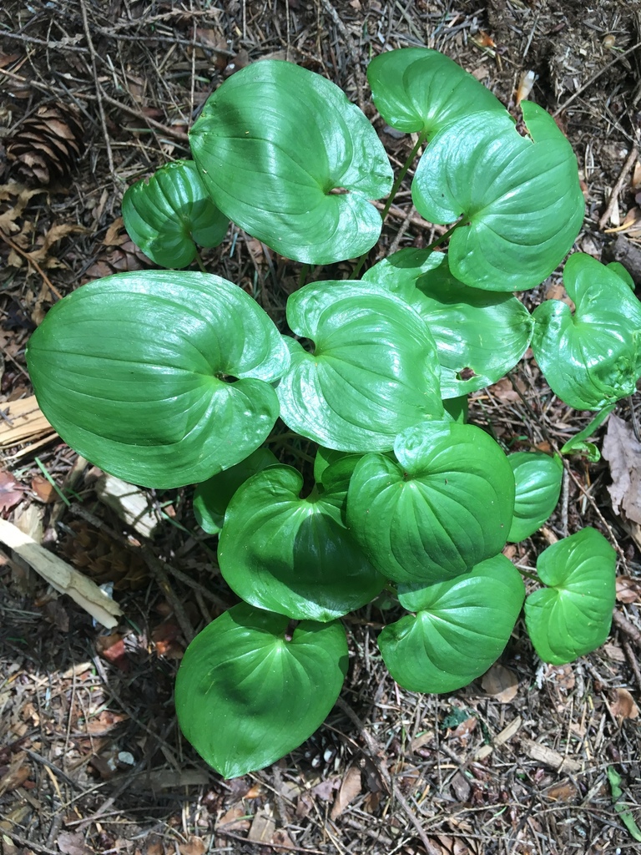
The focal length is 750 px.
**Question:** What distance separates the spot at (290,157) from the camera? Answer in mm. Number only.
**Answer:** 328

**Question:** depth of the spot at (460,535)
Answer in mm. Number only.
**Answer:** 310

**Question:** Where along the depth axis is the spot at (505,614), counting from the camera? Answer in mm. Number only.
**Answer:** 351

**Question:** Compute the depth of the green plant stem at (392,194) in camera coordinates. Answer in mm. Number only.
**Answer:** 378

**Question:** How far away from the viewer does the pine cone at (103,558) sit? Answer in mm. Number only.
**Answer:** 406

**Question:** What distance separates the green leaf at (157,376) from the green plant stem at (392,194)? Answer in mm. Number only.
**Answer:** 163

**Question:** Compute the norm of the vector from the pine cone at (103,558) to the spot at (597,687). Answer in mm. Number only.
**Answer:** 290

